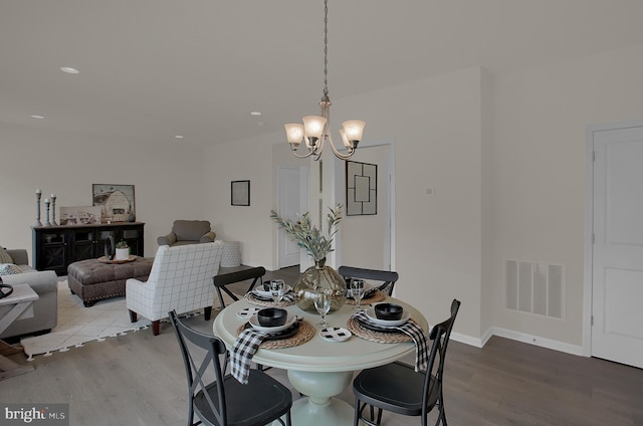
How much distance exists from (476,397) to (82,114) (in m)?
5.88

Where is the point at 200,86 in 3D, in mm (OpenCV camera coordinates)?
(-1338, -1393, 3854)

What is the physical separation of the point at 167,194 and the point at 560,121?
23.1 feet

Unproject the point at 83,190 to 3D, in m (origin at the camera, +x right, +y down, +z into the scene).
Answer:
(-4.38, -0.42, 6.43)

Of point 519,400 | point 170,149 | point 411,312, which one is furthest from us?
point 170,149

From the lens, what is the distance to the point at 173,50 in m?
2.94

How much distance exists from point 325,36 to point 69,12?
174cm

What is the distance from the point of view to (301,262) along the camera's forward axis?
22.3 ft

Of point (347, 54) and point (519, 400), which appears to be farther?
point (347, 54)

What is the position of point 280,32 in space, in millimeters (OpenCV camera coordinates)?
(-307, -1360, 2629)

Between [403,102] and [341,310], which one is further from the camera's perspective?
[403,102]

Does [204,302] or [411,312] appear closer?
[411,312]

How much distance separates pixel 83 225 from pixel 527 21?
6856 mm

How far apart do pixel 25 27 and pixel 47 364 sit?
8.62ft

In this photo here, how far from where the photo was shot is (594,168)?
303 cm

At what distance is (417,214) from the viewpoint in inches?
144

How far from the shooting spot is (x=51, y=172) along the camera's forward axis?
6.08 meters

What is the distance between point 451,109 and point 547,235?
1494mm

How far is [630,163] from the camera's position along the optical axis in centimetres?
289

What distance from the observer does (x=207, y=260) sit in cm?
368

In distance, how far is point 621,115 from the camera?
289 cm

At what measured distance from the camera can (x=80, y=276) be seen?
4.26m

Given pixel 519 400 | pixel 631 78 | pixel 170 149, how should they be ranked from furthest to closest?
pixel 170 149 → pixel 631 78 → pixel 519 400
